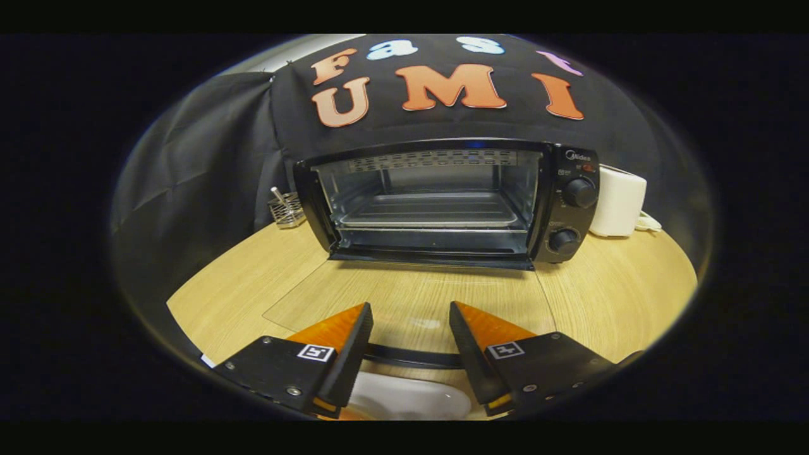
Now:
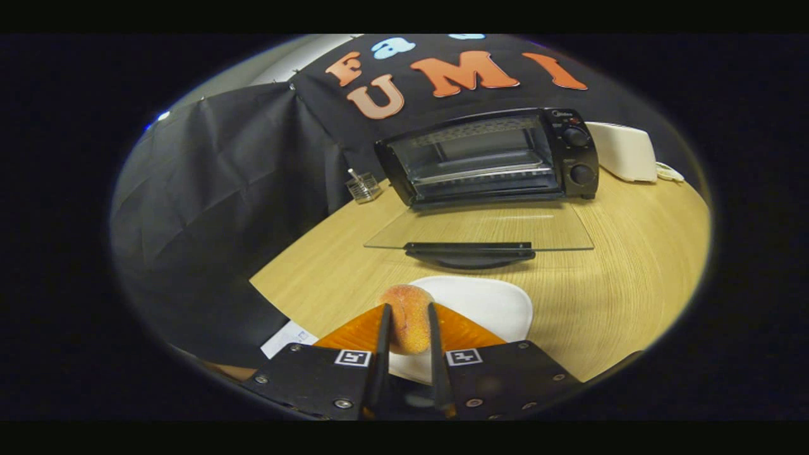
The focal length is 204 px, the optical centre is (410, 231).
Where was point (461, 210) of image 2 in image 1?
[394, 266]
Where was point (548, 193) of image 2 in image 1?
[512, 261]
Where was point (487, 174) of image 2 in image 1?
[440, 229]
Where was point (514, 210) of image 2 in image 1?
[466, 280]
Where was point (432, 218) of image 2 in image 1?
[355, 273]
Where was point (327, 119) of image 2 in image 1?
[279, 120]
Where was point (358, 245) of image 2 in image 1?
[267, 291]
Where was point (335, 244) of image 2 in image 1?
[246, 281]
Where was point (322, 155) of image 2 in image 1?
[262, 161]
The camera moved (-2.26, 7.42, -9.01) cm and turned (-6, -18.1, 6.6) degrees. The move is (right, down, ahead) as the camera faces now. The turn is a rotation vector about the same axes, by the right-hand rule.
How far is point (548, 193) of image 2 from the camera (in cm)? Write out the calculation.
Match in image 1: (512, 261)
Lens distortion: too large to triangulate
Depth ≈ 26.5 cm
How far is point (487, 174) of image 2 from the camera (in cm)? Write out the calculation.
Match in image 1: (440, 229)
Lens distortion: too large to triangulate
Depth ≈ 33.0 cm
